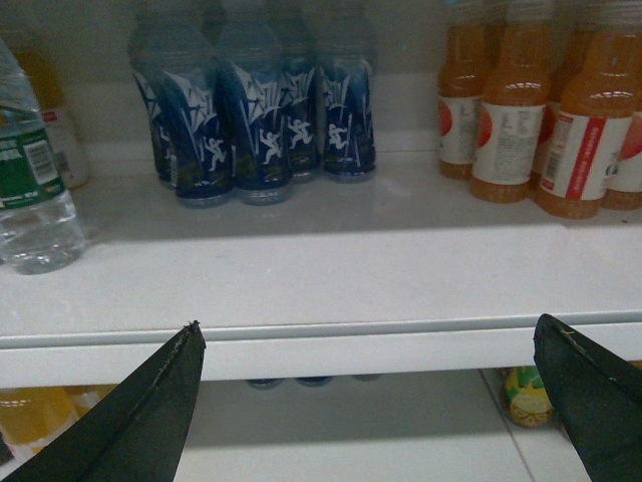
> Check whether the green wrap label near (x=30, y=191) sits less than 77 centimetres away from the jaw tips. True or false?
true
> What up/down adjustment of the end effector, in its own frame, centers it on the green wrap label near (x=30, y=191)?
down: 4.7 centimetres
